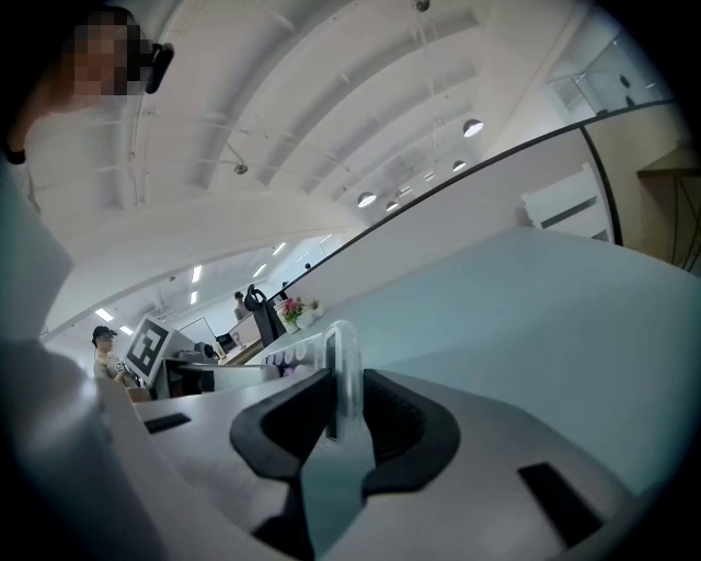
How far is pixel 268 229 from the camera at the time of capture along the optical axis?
3116 millimetres

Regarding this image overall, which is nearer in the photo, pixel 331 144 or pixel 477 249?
pixel 477 249

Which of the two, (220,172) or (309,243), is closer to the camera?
(220,172)

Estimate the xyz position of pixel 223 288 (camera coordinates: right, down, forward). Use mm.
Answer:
(-4429, 144, 4943)

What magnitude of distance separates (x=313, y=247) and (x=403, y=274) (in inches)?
231.20

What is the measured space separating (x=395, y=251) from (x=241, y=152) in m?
3.31

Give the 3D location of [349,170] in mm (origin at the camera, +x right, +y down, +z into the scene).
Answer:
(-20, -3177, 4049)

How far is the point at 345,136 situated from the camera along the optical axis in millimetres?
3102

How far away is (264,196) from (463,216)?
3.93 metres

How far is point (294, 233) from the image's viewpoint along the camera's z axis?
363.2cm

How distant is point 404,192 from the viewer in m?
5.60

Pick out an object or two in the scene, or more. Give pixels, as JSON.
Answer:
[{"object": "calculator", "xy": [341, 374]}]

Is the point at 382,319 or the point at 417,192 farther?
the point at 417,192

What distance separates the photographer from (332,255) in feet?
2.65

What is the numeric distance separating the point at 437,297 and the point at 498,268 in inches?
6.09

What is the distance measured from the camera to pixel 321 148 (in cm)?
314.6

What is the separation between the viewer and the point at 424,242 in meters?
0.59

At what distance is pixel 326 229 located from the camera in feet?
15.34
